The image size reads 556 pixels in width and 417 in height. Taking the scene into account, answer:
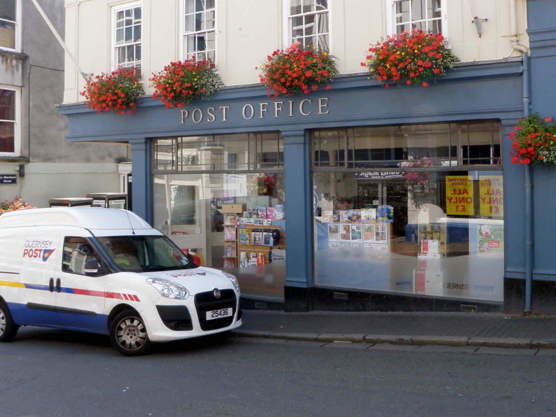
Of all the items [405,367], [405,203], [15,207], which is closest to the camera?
[405,367]

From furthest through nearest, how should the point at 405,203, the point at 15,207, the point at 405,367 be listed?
1. the point at 15,207
2. the point at 405,203
3. the point at 405,367

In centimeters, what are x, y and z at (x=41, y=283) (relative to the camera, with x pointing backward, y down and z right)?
(-990, 120, -378)

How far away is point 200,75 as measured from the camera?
41.8 feet

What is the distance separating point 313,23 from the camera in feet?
39.8

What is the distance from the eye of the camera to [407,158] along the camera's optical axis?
443 inches

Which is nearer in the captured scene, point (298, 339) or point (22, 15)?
point (298, 339)

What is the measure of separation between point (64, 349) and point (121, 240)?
1923mm

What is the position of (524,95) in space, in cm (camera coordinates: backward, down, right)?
(-1011, -182, 396)

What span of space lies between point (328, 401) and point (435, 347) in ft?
9.95

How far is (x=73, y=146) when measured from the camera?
1972 cm

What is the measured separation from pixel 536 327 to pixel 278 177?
223 inches

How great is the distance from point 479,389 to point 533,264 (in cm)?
427

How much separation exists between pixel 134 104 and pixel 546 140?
28.0 feet

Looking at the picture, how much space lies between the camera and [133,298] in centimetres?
876

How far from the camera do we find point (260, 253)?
13160 millimetres

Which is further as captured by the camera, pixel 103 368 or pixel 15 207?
pixel 15 207

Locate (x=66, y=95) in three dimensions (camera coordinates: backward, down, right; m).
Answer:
(-15.35, -2.80, -5.23)

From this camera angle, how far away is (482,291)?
10652 mm

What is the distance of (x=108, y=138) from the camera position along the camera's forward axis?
1468 cm

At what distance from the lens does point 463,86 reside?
1063 cm

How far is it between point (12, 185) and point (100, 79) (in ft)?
19.8

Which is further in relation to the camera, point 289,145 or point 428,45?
point 289,145
